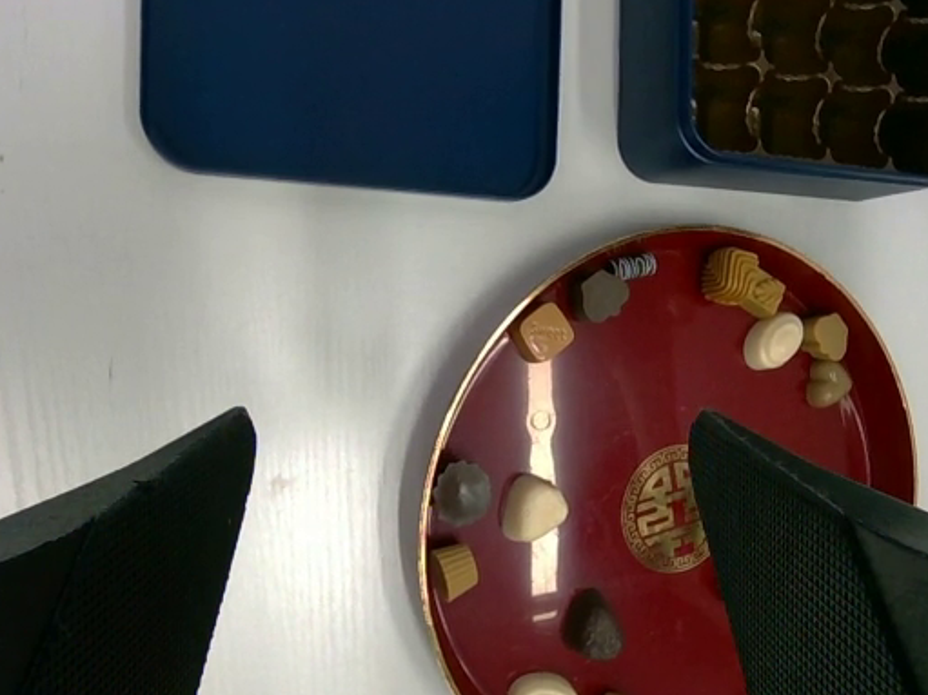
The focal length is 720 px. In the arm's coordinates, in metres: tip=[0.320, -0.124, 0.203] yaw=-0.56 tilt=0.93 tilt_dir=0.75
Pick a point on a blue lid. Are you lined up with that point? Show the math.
Blue lid: pixel (358, 44)
Where the gripper would land, going straight down: (338, 387)
Error right in the picture ≈ 0.008 m
Error up in the picture ≈ 0.158 m
Picture right, in the arm's axes = (cos(yaw), sin(yaw)) = (cos(-0.56), sin(-0.56)) = (0.847, -0.531)
Picture up, in the arm's axes = (-sin(yaw), cos(yaw)) = (0.531, 0.847)
Move = error right · picture right + error up · picture up = 0.008 · (0.847, -0.531) + 0.158 · (0.531, 0.847) = (0.091, 0.130) m
Goal = tip + move = (0.320, -0.124) + (0.091, 0.130) = (0.411, 0.006) m
Distance to move = √(0.091² + 0.130²) = 0.159 m
Lined up (within 0.02 m)? 0.159 ≥ 0.02, so no
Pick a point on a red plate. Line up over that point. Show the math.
Red plate: pixel (596, 420)
Where the gripper would land, going straight down: (338, 387)
Error right in the picture ≈ 0.131 m
Error up in the picture ≈ -0.019 m
Picture right, in the arm's axes = (cos(yaw), sin(yaw)) = (cos(-0.56), sin(-0.56)) = (0.847, -0.531)
Picture up, in the arm's axes = (-sin(yaw), cos(yaw)) = (0.531, 0.847)
Move = error right · picture right + error up · picture up = 0.131 · (0.847, -0.531) + (-0.019) · (0.531, 0.847) = (0.101, -0.086) m
Goal = tip + move = (0.320, -0.124) + (0.101, -0.086) = (0.421, -0.210) m
Distance to move = √(0.101² + (-0.086)²) = 0.133 m
Lined up already (within 0.02 m)? 0.133 ≥ 0.02, so no
